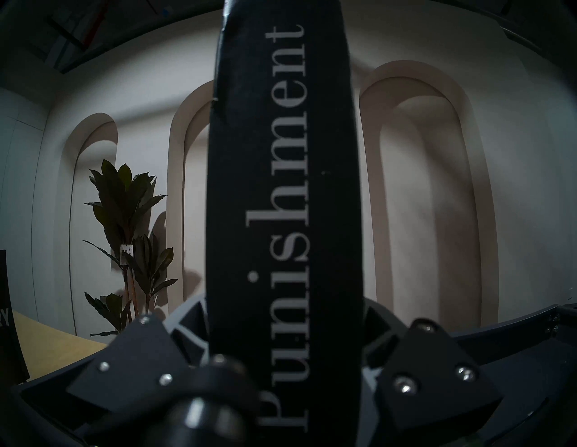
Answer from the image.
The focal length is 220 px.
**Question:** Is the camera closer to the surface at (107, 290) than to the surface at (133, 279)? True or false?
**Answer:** False.

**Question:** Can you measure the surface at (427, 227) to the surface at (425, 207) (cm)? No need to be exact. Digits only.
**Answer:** 13

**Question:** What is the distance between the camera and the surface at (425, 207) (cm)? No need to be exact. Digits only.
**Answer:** 139

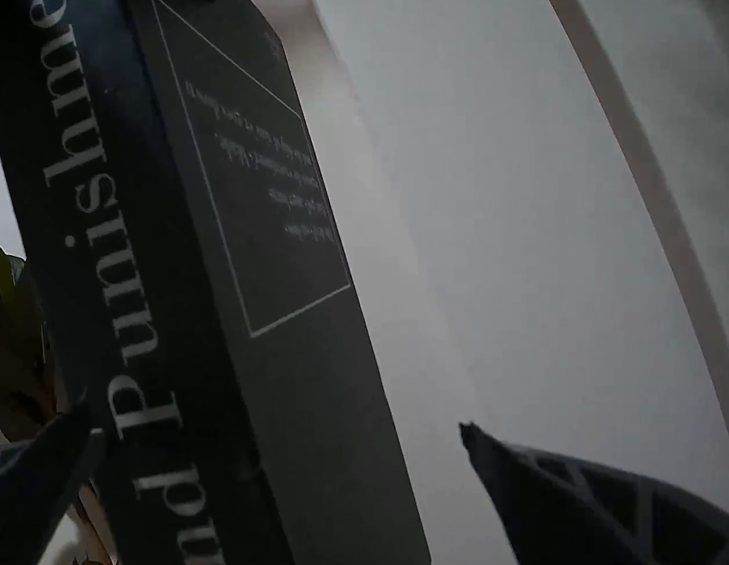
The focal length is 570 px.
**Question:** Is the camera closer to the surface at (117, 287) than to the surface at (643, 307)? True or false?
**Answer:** True.

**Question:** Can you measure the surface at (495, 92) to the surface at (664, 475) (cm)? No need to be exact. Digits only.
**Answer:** 98

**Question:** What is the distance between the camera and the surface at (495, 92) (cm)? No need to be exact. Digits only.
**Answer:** 133

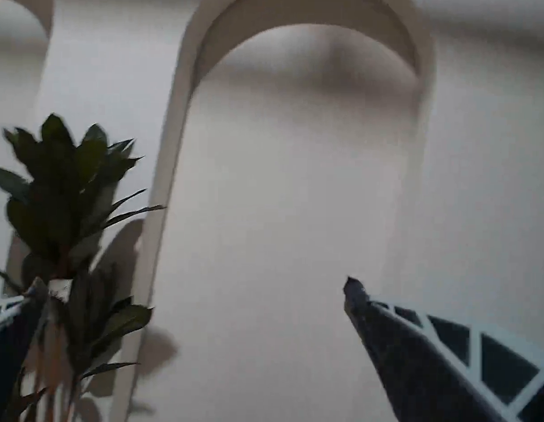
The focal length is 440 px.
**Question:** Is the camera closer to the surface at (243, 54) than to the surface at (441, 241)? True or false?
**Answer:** False.

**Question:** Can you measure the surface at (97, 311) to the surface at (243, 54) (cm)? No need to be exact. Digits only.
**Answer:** 102

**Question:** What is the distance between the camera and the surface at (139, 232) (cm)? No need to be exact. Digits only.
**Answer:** 137

